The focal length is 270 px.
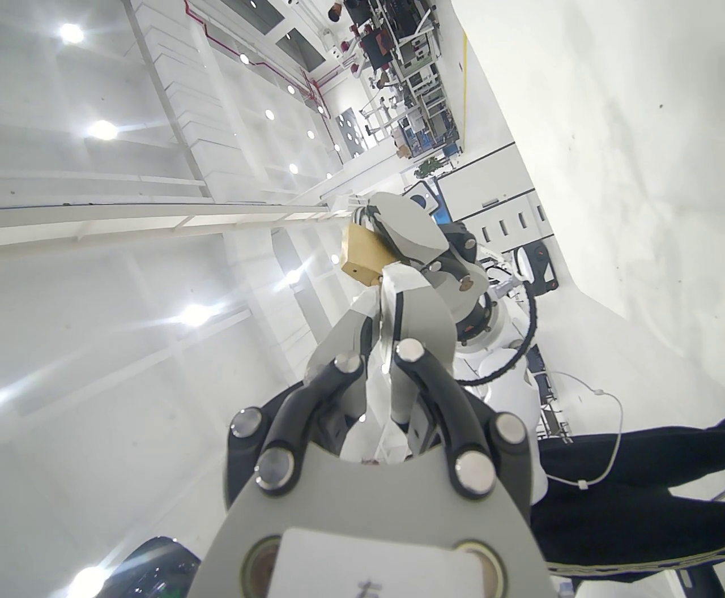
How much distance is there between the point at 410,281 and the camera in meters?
0.124

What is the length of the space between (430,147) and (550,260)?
14.094ft

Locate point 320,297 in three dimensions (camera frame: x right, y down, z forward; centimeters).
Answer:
(-94.7, 22.0, 540.2)

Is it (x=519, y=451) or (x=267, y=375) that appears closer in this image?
(x=519, y=451)

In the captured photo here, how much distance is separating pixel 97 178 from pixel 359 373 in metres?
4.057

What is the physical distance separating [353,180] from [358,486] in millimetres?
7110

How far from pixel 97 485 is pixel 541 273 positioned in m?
4.717

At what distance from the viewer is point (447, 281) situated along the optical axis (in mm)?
219

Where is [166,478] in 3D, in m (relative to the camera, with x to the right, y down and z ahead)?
(-2.089, 1.969, 2.571)

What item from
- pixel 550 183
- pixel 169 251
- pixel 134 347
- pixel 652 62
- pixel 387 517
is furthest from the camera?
pixel 169 251

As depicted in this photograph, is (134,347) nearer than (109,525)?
No

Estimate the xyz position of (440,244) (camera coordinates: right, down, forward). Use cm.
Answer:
(5.2, -3.1, 19.8)

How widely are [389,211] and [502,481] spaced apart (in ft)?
0.543

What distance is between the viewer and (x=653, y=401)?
168.4 cm

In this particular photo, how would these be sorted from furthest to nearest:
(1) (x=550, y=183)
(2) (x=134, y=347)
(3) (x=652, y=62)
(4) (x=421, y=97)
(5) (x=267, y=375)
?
(4) (x=421, y=97) > (5) (x=267, y=375) > (2) (x=134, y=347) > (1) (x=550, y=183) > (3) (x=652, y=62)

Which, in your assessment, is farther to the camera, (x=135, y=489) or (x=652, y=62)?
(x=135, y=489)

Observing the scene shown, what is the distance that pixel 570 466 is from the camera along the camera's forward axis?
2.799ft

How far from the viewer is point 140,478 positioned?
237.2cm

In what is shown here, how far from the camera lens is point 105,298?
8.450ft

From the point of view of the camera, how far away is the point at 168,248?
10.830 feet

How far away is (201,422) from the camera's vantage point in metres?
3.053

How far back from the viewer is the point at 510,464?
0.070 metres

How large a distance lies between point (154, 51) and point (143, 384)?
4.891 meters
